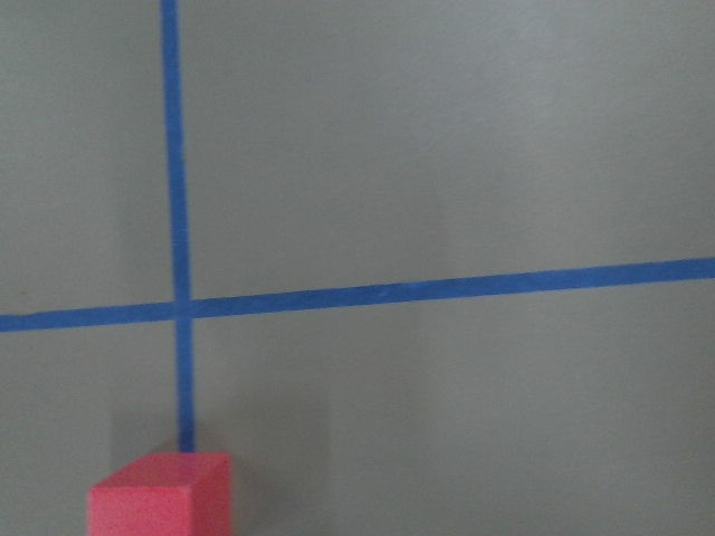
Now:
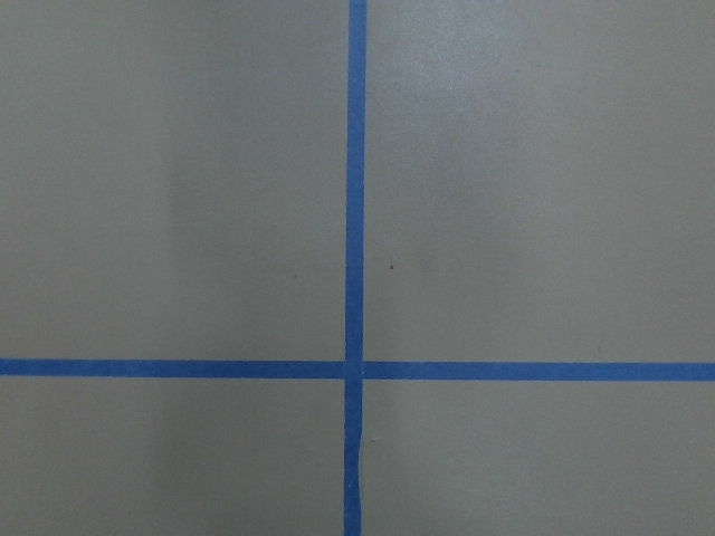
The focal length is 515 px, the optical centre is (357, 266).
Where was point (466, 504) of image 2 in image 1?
out of view
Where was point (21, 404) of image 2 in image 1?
[538, 327]
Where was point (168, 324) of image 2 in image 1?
[710, 220]
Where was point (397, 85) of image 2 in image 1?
out of view
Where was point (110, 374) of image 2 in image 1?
[644, 284]
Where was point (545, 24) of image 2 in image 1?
out of view
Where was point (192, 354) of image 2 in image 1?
out of view
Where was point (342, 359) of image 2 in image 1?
out of view
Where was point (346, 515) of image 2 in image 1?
out of view
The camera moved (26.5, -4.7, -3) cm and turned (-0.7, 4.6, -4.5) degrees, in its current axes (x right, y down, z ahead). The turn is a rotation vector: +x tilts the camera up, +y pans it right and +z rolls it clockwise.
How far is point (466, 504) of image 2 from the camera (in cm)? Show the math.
Match in image 1: out of view, so can't triangulate
Estimated depth ≈ 28.9 cm
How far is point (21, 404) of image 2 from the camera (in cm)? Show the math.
Match in image 1: (538, 327)
Lens distortion: small
Without the rotation = (538, 327) rotated by (0.7, -4.6, 4.5) degrees = (488, 331)
Parallax in x = 488 - 21 = 467 px
Pixels from centre = 488 - 357 = 131 px
Depth = (focal length · move right - pixels from centre · move ahead) / parallax = (515 · 26.5 - 131 · (-3)) / 467 = (13647.5 - (-393)) / 467 = 14040.5 / 467 = 30.1 cm
